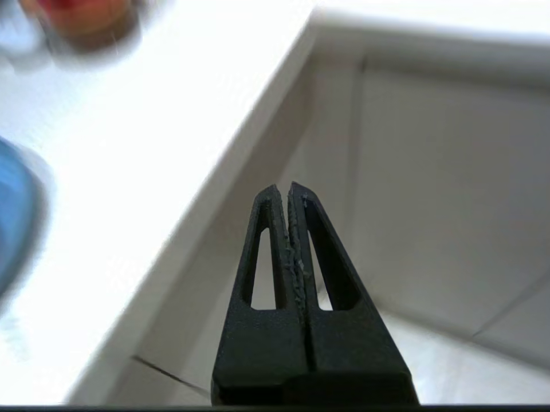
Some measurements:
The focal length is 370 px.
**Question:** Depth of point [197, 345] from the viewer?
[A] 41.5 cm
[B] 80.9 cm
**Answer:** A

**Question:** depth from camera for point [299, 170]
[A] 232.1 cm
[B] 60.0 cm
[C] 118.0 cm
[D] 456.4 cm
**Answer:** B

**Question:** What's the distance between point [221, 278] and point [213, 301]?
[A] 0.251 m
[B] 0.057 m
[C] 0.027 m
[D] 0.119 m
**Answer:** C

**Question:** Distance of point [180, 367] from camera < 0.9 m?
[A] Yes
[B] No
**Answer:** A

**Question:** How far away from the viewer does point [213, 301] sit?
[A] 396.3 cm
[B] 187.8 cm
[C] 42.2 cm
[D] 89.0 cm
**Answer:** C

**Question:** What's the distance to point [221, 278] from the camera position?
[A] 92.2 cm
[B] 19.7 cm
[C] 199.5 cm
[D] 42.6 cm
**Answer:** D

